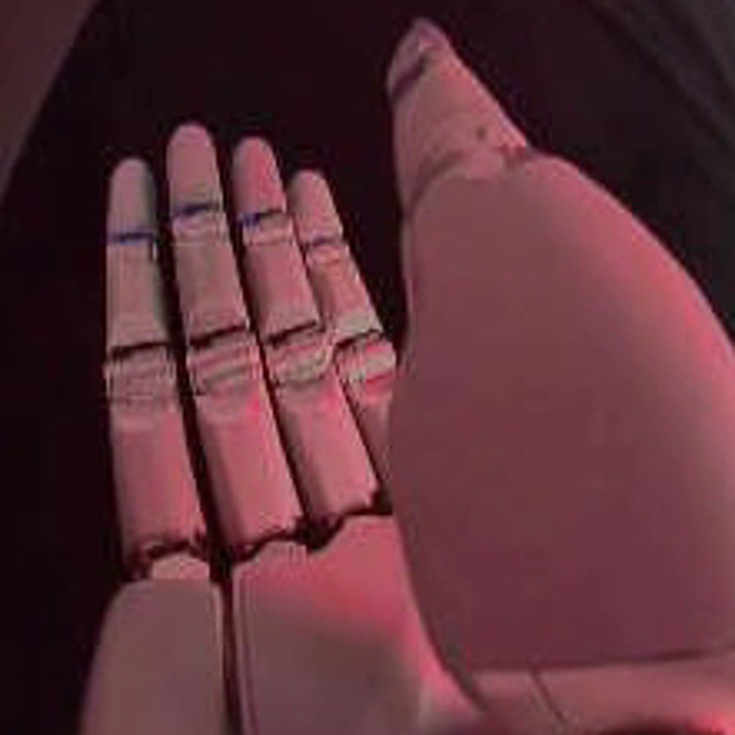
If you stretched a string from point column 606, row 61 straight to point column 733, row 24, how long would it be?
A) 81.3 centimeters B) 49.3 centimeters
A) 81.3 centimeters
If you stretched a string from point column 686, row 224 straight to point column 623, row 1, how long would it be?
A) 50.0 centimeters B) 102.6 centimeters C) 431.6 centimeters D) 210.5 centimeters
A) 50.0 centimeters
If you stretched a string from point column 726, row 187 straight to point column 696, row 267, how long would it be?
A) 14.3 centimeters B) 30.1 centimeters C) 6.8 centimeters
B) 30.1 centimeters
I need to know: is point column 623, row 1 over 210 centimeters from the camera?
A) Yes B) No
B) No
